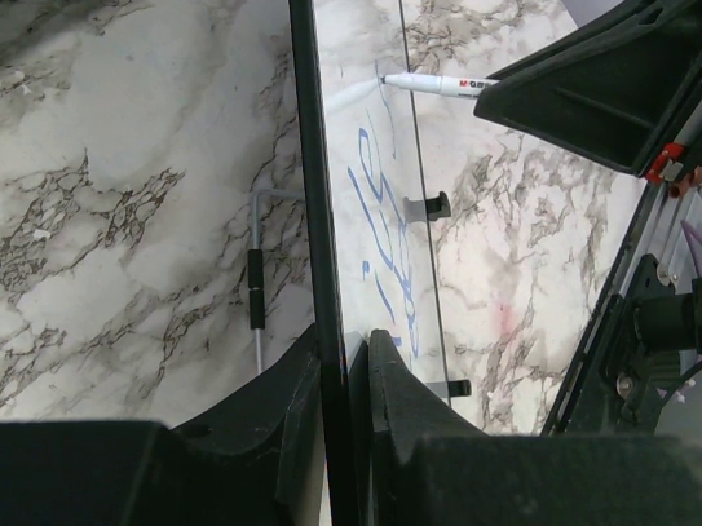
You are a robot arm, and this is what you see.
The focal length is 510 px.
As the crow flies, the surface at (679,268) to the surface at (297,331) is 578 mm.
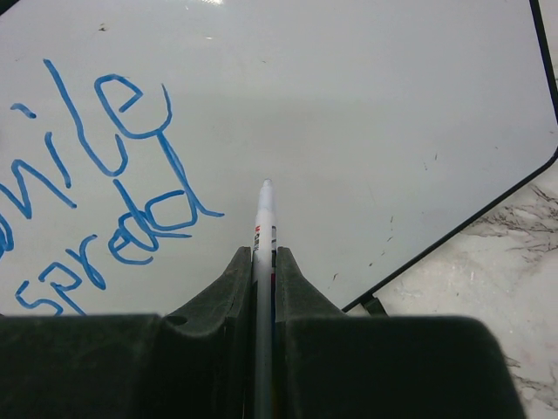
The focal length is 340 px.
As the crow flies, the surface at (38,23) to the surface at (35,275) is 153 mm.
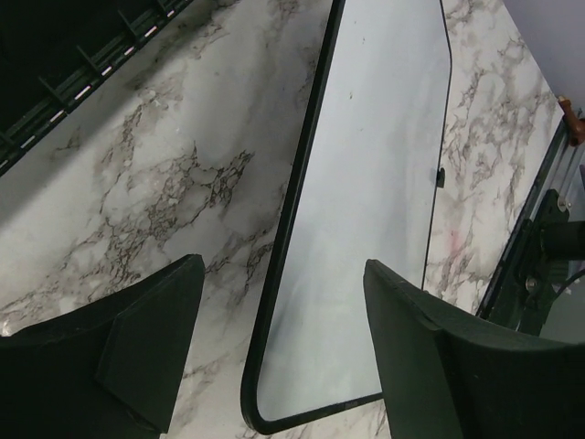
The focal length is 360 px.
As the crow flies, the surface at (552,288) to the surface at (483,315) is 194 mm.
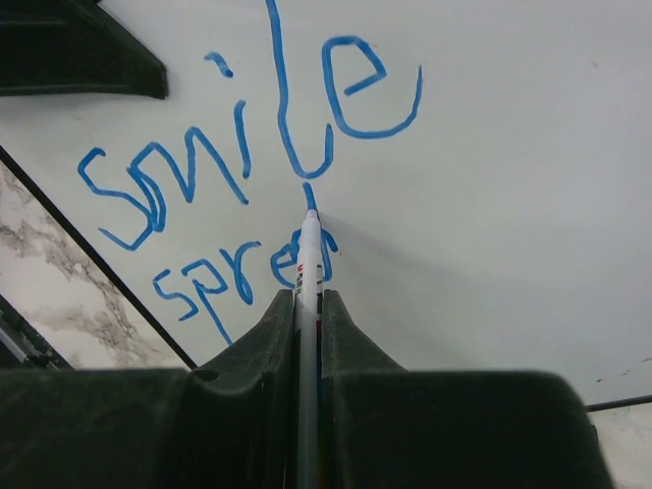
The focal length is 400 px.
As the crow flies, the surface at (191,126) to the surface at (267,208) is 48 mm.
